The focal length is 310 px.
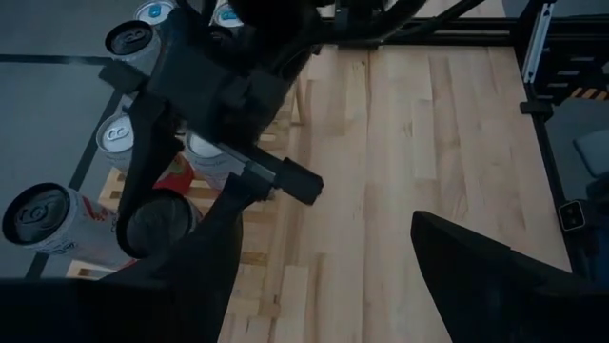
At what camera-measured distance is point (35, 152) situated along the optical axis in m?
1.75

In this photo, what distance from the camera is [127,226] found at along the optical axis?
22.3 cm

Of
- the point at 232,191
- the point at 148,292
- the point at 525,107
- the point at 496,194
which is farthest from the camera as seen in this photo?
the point at 525,107

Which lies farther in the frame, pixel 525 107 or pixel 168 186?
pixel 525 107

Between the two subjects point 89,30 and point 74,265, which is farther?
point 89,30

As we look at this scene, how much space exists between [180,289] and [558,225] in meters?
0.67

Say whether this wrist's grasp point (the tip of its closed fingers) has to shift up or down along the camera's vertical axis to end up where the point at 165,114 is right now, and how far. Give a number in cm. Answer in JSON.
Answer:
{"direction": "up", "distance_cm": 6.2}

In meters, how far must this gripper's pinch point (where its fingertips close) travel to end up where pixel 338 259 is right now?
0.45

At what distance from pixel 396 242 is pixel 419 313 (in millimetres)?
118

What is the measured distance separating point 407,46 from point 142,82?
68.8 centimetres

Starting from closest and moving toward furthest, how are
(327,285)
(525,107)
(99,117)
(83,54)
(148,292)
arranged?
(148,292)
(327,285)
(525,107)
(99,117)
(83,54)

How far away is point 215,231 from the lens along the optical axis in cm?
8.4

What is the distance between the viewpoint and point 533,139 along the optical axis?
611 millimetres

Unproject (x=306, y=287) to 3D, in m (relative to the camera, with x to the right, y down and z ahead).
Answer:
(0.001, 0.190, 0.519)

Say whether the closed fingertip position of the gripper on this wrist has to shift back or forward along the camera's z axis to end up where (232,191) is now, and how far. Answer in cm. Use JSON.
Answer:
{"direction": "forward", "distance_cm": 10.8}

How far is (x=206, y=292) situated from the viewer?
74 mm

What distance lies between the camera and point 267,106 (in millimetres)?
199

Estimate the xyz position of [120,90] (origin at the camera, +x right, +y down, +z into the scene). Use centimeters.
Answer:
(-13.2, -6.0, 21.6)

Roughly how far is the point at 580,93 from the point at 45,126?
8.272ft

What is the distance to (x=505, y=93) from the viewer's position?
664 mm

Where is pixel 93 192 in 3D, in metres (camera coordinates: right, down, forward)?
(-1.110, 0.095, 1.592)

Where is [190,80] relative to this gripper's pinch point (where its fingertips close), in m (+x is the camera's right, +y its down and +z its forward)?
(-0.075, -0.072, 0.064)

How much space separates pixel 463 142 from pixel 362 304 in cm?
37.7

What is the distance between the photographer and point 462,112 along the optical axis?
0.65 meters

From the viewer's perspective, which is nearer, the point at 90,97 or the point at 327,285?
the point at 327,285

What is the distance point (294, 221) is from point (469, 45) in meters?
0.60

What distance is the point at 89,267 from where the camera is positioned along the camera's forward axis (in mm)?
393
